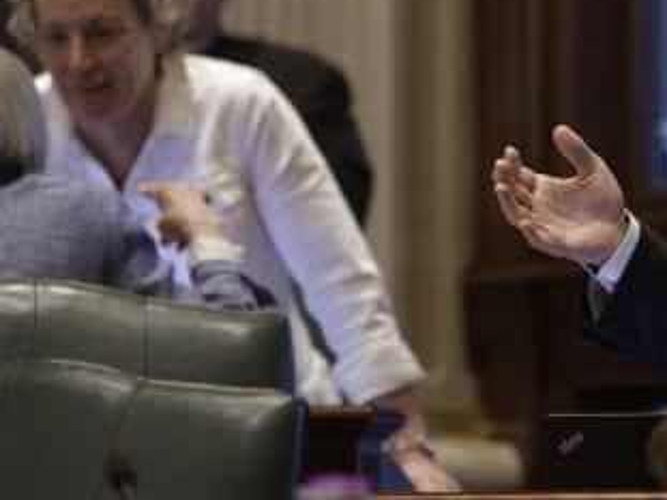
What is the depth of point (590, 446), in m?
7.434
